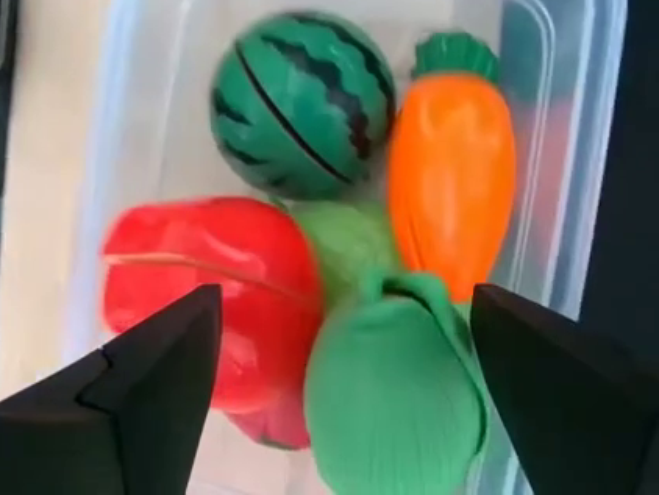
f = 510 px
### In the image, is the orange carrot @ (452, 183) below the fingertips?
No.

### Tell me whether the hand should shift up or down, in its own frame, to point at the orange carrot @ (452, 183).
In the gripper's own frame, the vertical direction toward the orange carrot @ (452, 183) is up.

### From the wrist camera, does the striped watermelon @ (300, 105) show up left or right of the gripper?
Left, judging by the image.

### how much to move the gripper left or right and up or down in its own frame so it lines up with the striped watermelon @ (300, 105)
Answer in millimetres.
It's 12 millimetres to the left and 37 millimetres up in the gripper's frame.

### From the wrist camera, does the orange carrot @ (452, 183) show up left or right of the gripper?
Right, judging by the image.

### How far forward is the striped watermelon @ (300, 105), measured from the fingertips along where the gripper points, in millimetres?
36 millimetres or so.

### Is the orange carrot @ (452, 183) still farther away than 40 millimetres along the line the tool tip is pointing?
no

